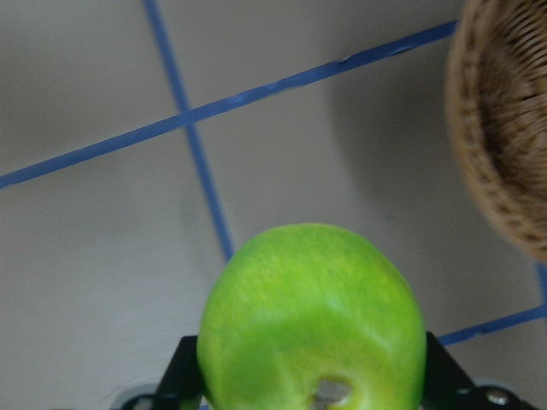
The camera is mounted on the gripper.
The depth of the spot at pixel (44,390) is 33.7 centimetres.
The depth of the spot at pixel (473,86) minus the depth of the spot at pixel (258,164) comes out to -6.0 centimetres.
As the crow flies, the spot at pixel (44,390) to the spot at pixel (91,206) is 16.8 centimetres.
